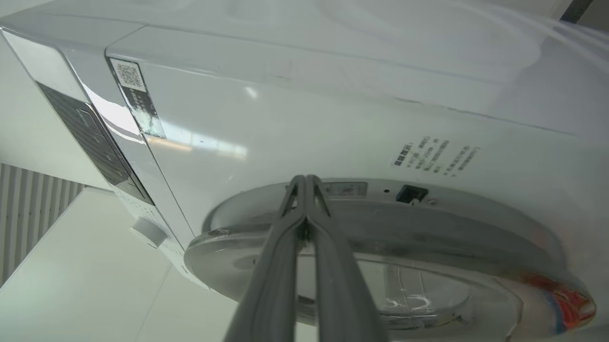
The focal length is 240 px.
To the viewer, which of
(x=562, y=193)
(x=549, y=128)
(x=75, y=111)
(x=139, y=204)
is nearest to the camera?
(x=549, y=128)

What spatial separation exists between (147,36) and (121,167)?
156 mm

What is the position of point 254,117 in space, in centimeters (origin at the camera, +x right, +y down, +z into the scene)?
(-3.3, -3.5, 15.9)

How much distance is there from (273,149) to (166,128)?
0.087m

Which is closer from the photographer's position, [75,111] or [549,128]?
[549,128]

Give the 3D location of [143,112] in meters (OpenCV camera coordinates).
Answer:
(-0.121, -0.043, 0.177)

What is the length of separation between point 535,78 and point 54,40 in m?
0.338

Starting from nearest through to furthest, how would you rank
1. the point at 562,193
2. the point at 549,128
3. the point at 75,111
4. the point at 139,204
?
1. the point at 549,128
2. the point at 562,193
3. the point at 75,111
4. the point at 139,204

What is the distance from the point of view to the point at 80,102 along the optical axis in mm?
187

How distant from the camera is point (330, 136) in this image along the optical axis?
0.160 m

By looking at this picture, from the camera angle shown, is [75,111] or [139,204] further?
[139,204]

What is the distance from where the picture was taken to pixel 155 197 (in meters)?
0.277

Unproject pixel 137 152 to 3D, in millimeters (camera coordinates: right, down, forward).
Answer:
(-153, -15, 214)

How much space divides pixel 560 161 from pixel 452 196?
0.068 meters

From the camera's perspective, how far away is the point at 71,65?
0.520 feet

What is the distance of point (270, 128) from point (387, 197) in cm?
10.3

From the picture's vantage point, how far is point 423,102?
0.138m

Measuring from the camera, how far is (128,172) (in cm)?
25.1

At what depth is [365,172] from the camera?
0.575 feet

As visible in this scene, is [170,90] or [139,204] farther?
[139,204]

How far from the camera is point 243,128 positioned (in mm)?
168

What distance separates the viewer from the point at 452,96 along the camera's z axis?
0.470 feet

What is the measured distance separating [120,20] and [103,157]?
0.147 metres
